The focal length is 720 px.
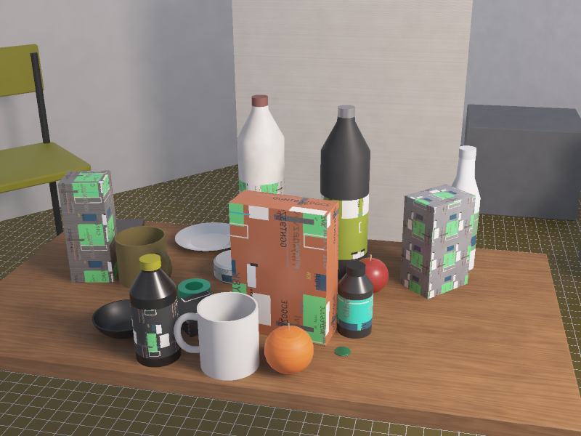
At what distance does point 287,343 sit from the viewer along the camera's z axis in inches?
39.91

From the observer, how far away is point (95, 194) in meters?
1.249

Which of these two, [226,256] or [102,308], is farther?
[226,256]

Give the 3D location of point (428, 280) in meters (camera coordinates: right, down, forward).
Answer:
(0.236, 0.108, 1.233)

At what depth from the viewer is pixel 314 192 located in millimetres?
2603

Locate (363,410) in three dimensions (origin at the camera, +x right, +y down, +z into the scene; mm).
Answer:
(101, 266, 990)

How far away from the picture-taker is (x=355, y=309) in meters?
1.112

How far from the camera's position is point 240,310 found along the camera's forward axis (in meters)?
1.083

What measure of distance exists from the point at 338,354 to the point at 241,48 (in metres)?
1.601

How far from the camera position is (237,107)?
254.5 centimetres

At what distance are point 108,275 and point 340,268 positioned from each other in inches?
16.68

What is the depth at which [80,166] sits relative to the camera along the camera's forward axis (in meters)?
2.628

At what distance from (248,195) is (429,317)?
36.7cm

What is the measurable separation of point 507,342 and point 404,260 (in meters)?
0.237

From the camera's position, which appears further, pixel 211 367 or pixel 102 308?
pixel 102 308

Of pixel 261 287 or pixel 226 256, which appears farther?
pixel 226 256

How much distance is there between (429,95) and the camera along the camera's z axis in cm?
238.1

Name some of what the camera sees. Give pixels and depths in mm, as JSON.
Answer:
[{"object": "box", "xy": [89, 225], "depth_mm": 1271}, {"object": "mug", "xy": [225, 339], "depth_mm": 1007}, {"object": "coin", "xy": [342, 351], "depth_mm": 1096}]
